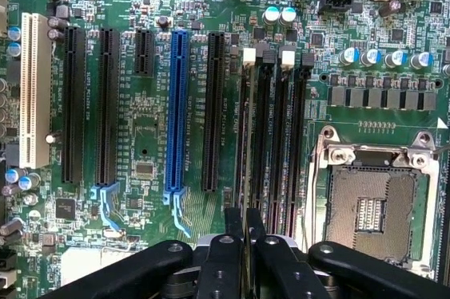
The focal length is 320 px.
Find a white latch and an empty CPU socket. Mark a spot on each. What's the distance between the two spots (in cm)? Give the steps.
White latch: at (248, 55), depth ~ 16.4 cm
Empty CPU socket: at (375, 210), depth ~ 18.4 cm
Offset in the image plane ~ 11.6 cm
Depth offset = 18.4 - 16.4 = 2.0 cm
Straight-line distance = sqrt(offset in the image plane**2 + depth offset**2) = sqrt(11.6**2 + 2.0**2) = 11.8 cm
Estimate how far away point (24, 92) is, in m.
0.17
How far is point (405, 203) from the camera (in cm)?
18.4
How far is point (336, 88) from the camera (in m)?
0.18
